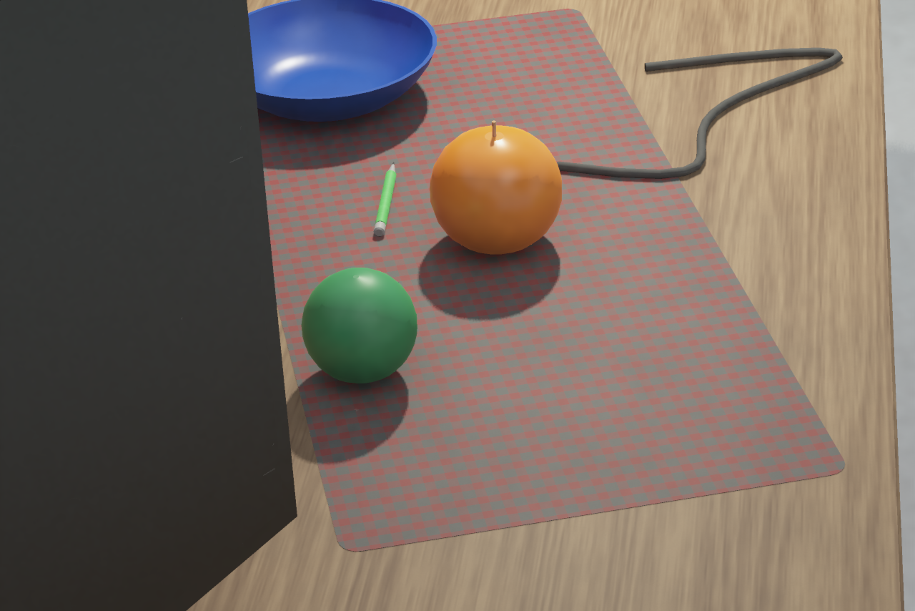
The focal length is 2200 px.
Say the depth of the spot at pixel (x=263, y=554). Measure in feet. Just the number. 3.8
Say which is more distant from the camera: the bowl at (x=336, y=56) or the ball at (x=359, y=325). bowl
Estimate how far from the lens the pen at (x=385, y=202) is. Measure in feet. Just the number. 4.7
What's the distance from my viewpoint to the spot at pixel (x=279, y=286)? Measure in feet. Just the number. 4.5
How much greater is the camera distance to the spot at pixel (x=723, y=44) than to the spot at pixel (x=126, y=608)? Measure in feet. Just the number. 2.2
